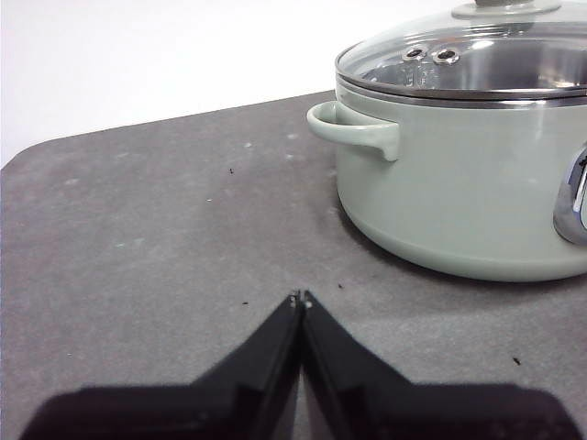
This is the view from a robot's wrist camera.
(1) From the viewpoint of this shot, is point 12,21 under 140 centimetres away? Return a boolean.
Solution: true
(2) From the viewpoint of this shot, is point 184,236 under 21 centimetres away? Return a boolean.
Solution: false
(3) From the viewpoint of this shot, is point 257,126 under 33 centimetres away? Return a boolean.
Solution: false
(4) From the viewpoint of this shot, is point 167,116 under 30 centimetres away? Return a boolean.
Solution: false
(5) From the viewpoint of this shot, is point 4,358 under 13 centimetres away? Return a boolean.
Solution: false
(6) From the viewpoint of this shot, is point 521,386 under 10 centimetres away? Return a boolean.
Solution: false
